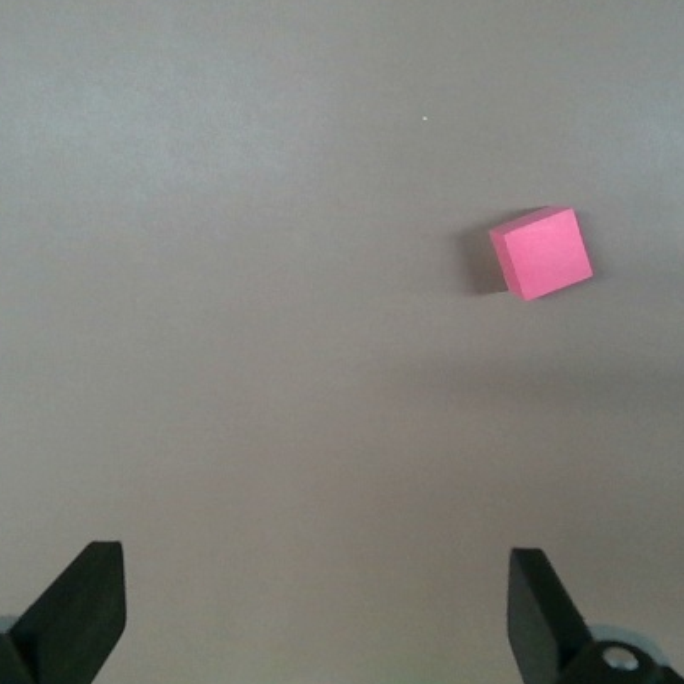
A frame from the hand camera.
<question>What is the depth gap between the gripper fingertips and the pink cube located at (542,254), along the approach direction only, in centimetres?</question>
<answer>Close to 37.7 cm.</answer>
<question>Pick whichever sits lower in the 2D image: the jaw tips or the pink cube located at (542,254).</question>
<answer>In the 2D image, the jaw tips appear lower than the pink cube located at (542,254).</answer>
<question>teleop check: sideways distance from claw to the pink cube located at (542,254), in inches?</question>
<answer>Best guess: 6.3 in right.</answer>
